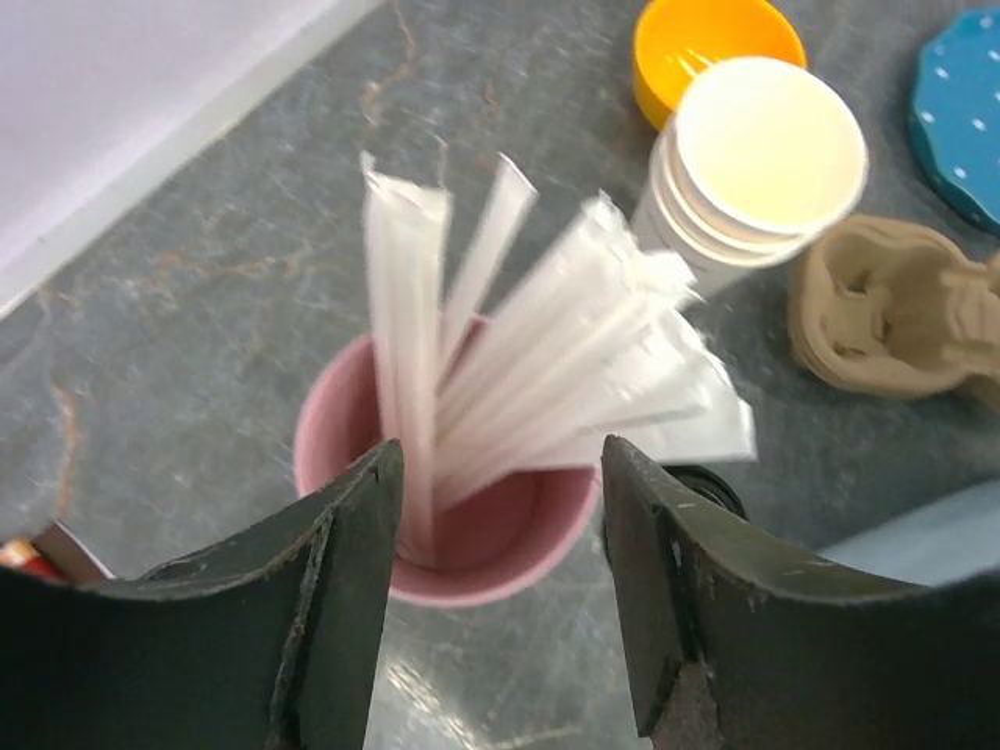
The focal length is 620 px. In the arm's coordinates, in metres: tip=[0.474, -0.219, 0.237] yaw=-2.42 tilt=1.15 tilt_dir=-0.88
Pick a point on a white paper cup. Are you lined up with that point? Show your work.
White paper cup: at (772, 152)
Where the gripper would land if lowered vertically: (485, 507)
Error right in the image ~ 0.129 m
Error up in the image ~ 0.151 m
Image right, in the arm's axes = (cos(yaw), sin(yaw)) = (cos(-2.42), sin(-2.42)) = (-0.751, -0.661)
Image up, in the arm's axes = (-sin(yaw), cos(yaw)) = (0.661, -0.751)
Move = error right * image right + error up * image up = 0.129 * (-0.751, -0.661) + 0.151 * (0.661, -0.751) = (0.003, -0.199) m
Target = tip + move = (0.474, -0.219) + (0.003, -0.199) = (0.477, -0.418) m
Distance to move = sqrt(0.003**2 + (-0.199)**2) = 0.199 m
Lined up (within 0.02 m)? 0.199 >= 0.02, so no
